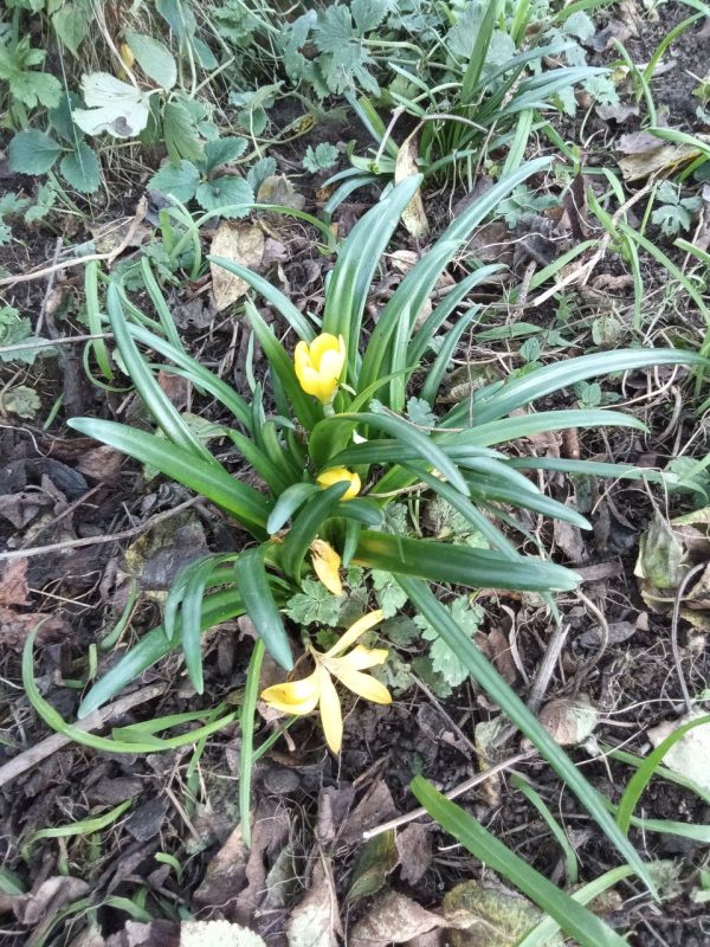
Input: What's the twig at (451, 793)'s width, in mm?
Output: Approx. 5 millimeters
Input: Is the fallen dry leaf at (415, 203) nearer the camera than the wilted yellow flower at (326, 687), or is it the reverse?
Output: The wilted yellow flower
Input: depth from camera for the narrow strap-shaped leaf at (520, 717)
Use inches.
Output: Approx. 15.4 inches
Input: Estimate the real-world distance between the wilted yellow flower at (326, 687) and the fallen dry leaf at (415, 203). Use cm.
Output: Approx. 35.3 centimeters
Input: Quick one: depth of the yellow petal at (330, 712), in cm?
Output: Approx. 42.9 centimeters
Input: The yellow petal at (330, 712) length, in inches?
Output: Approx. 1.6 inches
